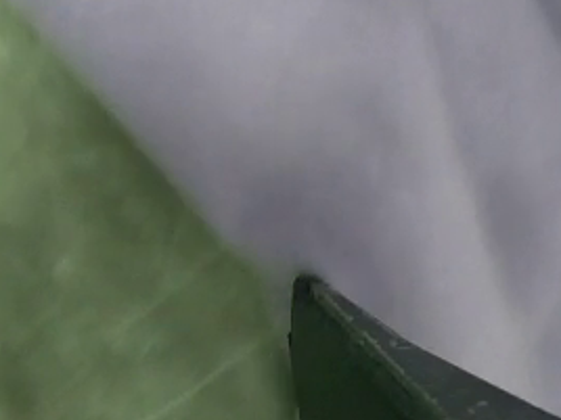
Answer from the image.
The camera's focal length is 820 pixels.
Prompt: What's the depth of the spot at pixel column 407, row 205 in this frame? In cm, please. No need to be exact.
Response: 18 centimetres

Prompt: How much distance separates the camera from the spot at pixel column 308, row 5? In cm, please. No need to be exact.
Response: 17 centimetres

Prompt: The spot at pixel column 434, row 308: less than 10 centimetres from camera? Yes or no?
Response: no

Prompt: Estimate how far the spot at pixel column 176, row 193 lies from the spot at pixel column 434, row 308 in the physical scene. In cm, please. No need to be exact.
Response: 6 centimetres

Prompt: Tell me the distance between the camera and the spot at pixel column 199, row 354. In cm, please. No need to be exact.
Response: 19 centimetres

